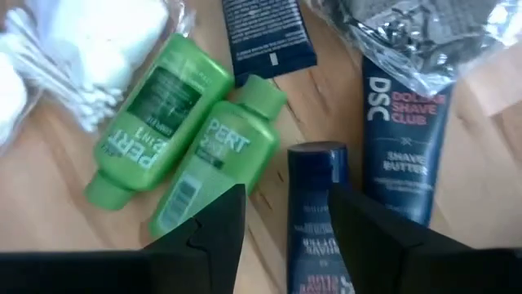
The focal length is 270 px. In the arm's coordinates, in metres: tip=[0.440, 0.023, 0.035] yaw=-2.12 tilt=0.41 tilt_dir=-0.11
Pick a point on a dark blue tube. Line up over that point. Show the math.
Dark blue tube: pixel (316, 216)
Going straight down, the gripper lands at: (295, 185)
Gap right in the image ≈ 0.011 m
Gap up in the image ≈ -0.016 m
Image right, in the arm's axes = (cos(yaw), sin(yaw)) = (cos(-2.12), sin(-2.12)) = (-0.522, -0.853)
Image up, in the arm's axes = (-sin(yaw), cos(yaw)) = (0.853, -0.522)
Move = gap right · image right + gap up · image up = 0.011 · (-0.522, -0.853) + (-0.016) · (0.853, -0.522) = (-0.019, -0.001) m
Goal = tip + move = (0.440, 0.023) + (-0.019, -0.001) = (0.421, 0.022) m
Length of the move = √((-0.019)² + (-0.001)²) = 0.019 m
Already lined up (within 0.02 m)? 0.019 < 0.02, so yes
